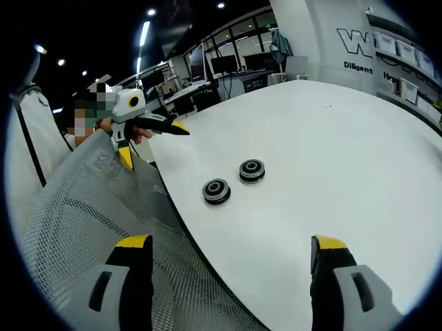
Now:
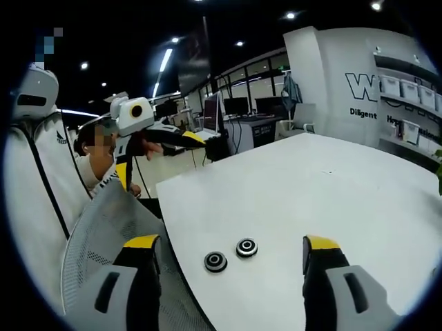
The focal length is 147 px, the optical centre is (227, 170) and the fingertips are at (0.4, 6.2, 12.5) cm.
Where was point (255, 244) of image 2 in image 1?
[261, 165]
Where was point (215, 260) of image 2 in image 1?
[215, 187]
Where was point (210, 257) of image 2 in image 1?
[209, 185]
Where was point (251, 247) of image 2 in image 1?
[256, 168]
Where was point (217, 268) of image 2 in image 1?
[218, 197]
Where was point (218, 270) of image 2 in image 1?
[219, 201]
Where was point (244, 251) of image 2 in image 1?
[248, 173]
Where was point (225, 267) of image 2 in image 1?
[227, 195]
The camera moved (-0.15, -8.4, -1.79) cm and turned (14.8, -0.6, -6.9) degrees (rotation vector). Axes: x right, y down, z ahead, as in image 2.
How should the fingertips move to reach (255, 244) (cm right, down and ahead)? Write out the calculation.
Match in image 1: (261, 165)
Lens distortion: too large to triangulate
Depth ~ 26.0 cm
Right of the camera ~ 5.7 cm
Down from the camera ~ 14.7 cm
From the fingertips = (right, down, depth) - fingertips = (5.7, 14.7, 26.0) - (0.4, 6.2, 12.5) = (5.3, 8.5, 13.5) cm
Between the fingers? no
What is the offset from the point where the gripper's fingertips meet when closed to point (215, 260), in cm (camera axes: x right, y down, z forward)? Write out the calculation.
Match in image 1: (215, 187)
Lens distortion: too large to triangulate
Depth ~ 24.0 cm
Right of the camera ~ -2.2 cm
Down from the camera ~ 17.1 cm
From the fingertips = (right, down, depth) - fingertips = (-2.2, 17.1, 24.0) - (0.4, 6.2, 12.5) = (-2.6, 10.9, 11.5) cm
Between the fingers? no
